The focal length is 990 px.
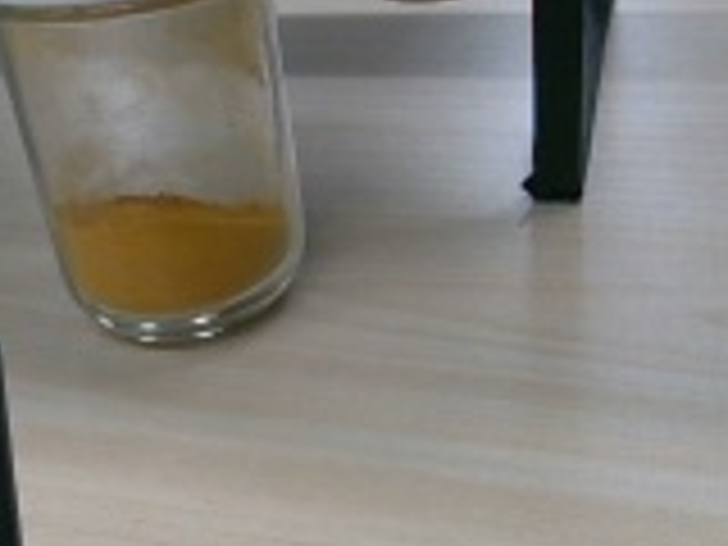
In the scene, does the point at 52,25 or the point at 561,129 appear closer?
the point at 52,25

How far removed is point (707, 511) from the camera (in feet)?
0.644

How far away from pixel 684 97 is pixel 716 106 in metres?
0.013

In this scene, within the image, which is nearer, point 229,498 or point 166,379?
point 229,498

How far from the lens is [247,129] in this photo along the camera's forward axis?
0.236 metres

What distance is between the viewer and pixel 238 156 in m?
0.238

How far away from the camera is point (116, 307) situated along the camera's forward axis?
0.251m

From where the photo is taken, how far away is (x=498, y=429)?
0.725 ft

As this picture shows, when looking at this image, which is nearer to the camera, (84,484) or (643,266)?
(84,484)

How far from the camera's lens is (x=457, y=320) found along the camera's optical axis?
26.0 centimetres

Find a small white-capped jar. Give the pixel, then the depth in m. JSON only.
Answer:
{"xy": [143, 47], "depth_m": 0.214}

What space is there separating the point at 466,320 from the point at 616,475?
66mm

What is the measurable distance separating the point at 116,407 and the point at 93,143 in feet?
0.207

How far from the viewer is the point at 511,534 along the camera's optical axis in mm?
194

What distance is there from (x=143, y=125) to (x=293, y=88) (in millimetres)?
197

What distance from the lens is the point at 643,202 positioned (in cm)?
30.8

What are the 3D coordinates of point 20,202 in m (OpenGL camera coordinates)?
(-0.118, 0.024, -0.337)

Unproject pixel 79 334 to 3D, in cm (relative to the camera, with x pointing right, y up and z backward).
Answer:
(-7.7, -1.7, -26.5)
